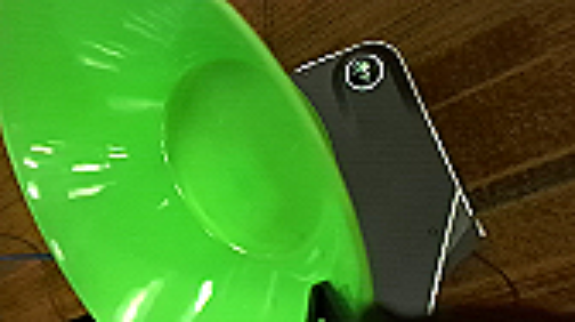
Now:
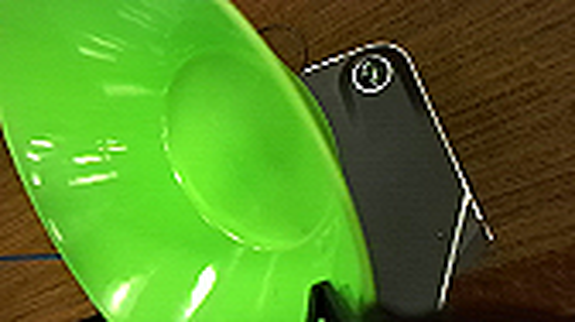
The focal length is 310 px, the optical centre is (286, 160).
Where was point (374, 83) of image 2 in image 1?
[367, 80]
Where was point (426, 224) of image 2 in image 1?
[417, 220]
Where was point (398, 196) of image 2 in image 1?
[390, 193]
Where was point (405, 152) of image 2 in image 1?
[397, 148]
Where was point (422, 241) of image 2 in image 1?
[413, 237]
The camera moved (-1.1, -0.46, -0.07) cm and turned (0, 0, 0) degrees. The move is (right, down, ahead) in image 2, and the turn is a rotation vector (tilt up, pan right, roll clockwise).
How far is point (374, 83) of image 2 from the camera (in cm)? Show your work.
In image 1: (367, 80)
Lens distortion: small
Corrected for the turn = (367, 80) rotated by (0, 0, 0) degrees = (367, 80)
Shift in x = 367 - 374 = -7 px, too small to triangulate
Depth ~ 44.3 cm
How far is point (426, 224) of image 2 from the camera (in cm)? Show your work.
In image 1: (417, 220)
Lens distortion: small
Corrected for the turn = (417, 220) rotated by (0, 0, 0) degrees = (417, 220)
Shift in x = 417 - 426 = -9 px, too small to triangulate
Depth ~ 37.9 cm
